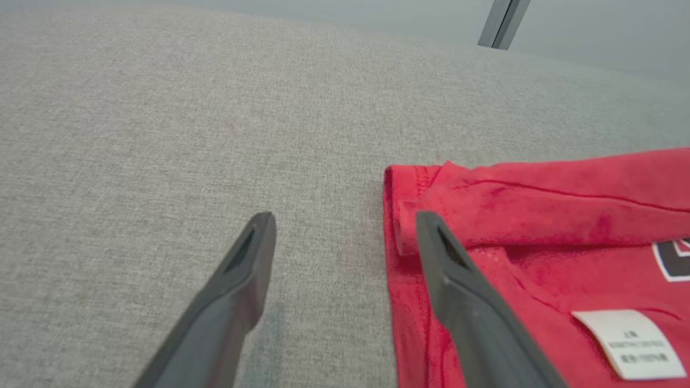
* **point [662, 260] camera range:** 0.166 meters.
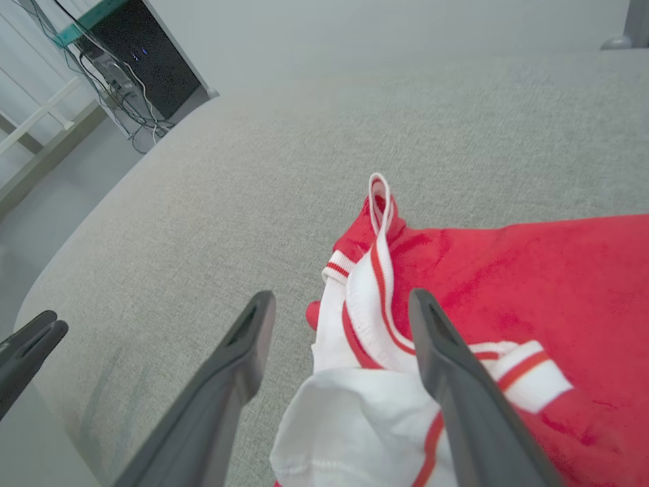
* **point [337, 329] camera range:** 0.152 meters.
